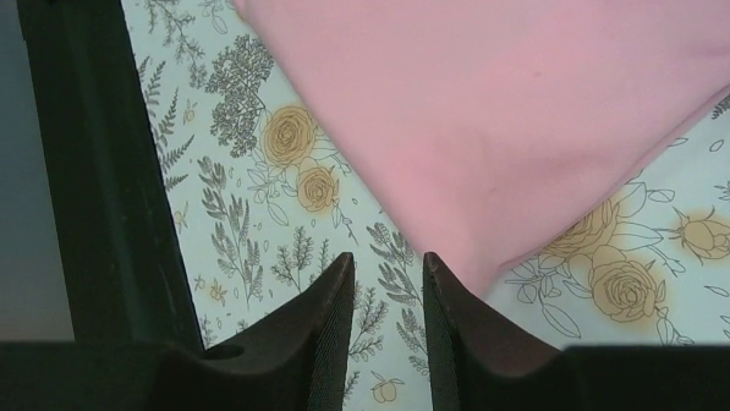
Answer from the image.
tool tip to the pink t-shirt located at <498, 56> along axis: 13.3 centimeters.
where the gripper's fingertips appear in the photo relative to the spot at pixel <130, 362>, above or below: Above.
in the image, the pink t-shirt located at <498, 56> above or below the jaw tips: Above.
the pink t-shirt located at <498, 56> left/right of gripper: Right.
